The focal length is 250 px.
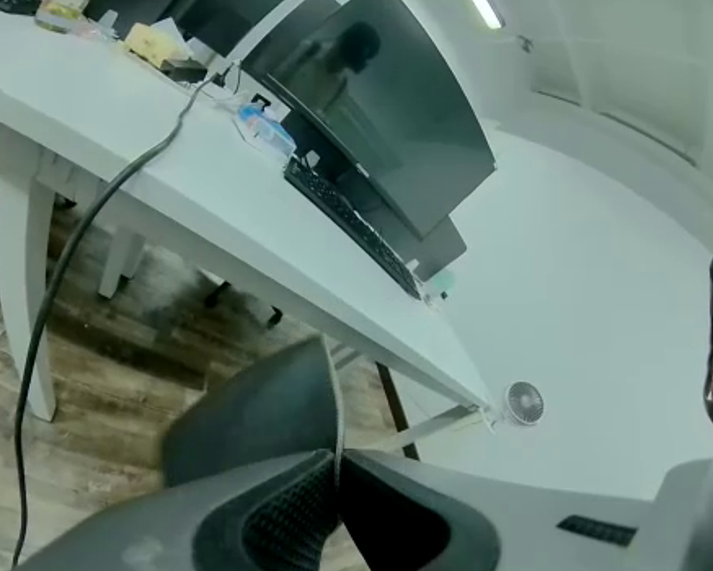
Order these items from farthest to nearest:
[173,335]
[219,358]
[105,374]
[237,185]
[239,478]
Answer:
1. [219,358]
2. [173,335]
3. [105,374]
4. [237,185]
5. [239,478]

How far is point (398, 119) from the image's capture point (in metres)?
0.56

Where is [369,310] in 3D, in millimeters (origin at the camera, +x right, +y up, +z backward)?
(16, -30, -293)

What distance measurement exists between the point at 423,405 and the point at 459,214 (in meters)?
1.72

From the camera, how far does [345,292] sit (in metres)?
0.27

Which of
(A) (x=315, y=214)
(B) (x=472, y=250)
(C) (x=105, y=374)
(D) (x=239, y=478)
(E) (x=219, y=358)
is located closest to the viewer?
(D) (x=239, y=478)

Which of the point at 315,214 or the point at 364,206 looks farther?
the point at 364,206

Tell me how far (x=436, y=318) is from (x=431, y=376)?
0.38m

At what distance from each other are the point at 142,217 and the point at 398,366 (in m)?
0.39

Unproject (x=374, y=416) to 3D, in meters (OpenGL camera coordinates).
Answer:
(0.130, -0.843, -1.451)

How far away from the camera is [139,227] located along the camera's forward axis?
0.545 ft

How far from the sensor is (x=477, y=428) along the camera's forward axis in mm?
1294

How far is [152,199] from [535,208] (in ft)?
7.84

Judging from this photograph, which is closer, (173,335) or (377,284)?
(377,284)

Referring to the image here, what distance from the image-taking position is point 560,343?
1.25m

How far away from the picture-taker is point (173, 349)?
0.75 meters

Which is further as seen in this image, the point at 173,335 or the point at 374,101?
the point at 173,335

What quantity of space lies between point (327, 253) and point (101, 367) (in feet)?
2.62

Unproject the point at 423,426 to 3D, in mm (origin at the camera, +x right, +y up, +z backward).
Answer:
(262, -519, -820)

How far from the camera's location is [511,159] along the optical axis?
223.5cm

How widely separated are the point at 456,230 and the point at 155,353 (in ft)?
3.91

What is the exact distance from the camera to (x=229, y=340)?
991mm

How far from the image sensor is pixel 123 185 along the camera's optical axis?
12.6cm
